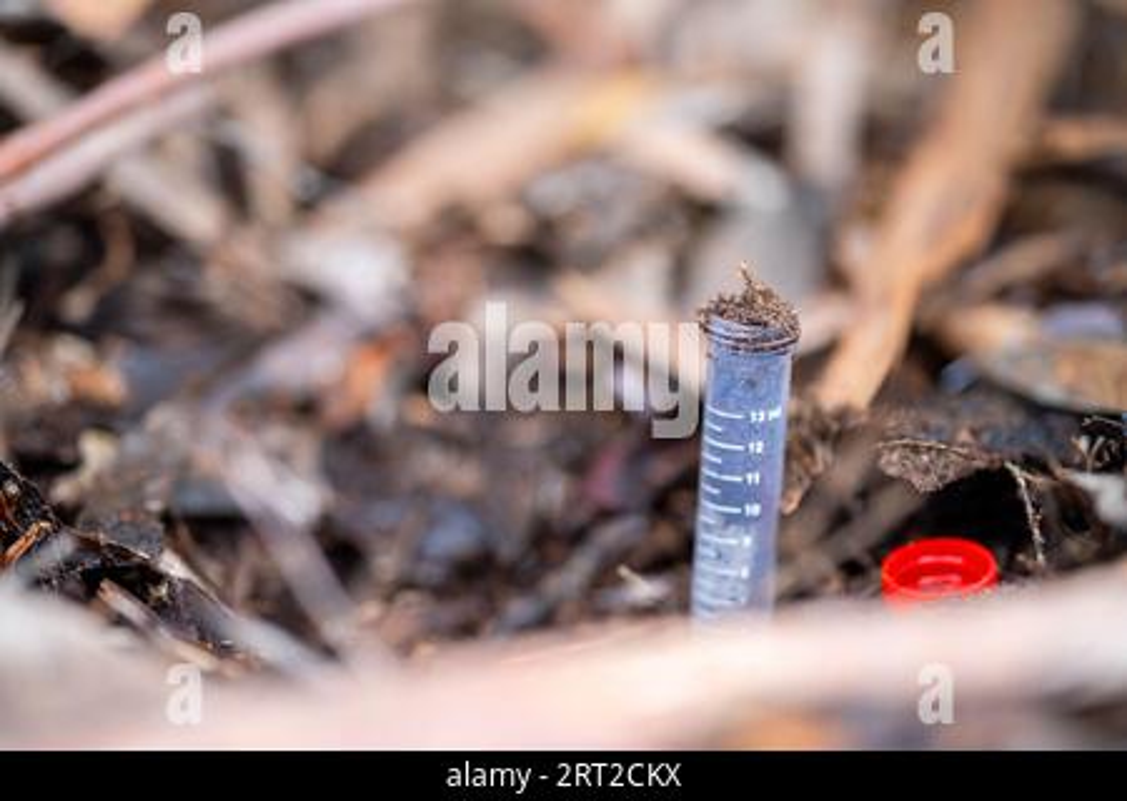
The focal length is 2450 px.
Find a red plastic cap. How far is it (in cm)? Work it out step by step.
Location: (937, 571)
Edges: (882, 576), (995, 564)
Apparent span = sqrt((995 - 882)^2 + (576 - 564)^2) = 114 px
Actual span ≈ 2.2 cm
Depth = focal length * actual span / apparent span = 2450 * 2.2 / 114 = 47.3 cm
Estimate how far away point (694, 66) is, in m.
0.704
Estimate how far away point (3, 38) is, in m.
0.626
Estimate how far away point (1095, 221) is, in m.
0.651
